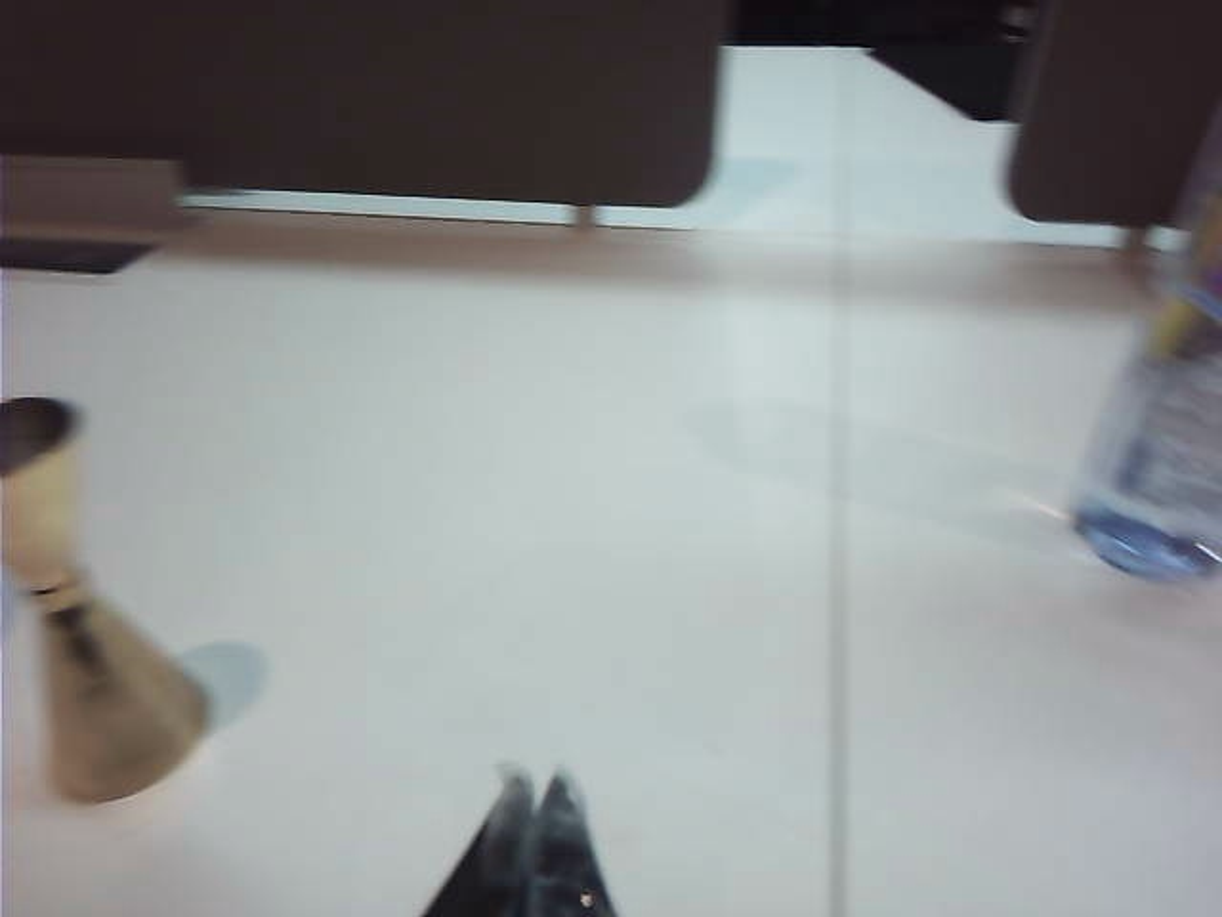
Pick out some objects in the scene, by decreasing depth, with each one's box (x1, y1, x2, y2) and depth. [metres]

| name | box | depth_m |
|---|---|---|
| dark desk divider panel | [0, 0, 727, 206] | 0.629 |
| dark desk divider panel | [1010, 0, 1222, 227] | 0.540 |
| clear plastic bottle | [1075, 122, 1222, 581] | 0.352 |
| gold metal jigger | [0, 397, 206, 802] | 0.278 |

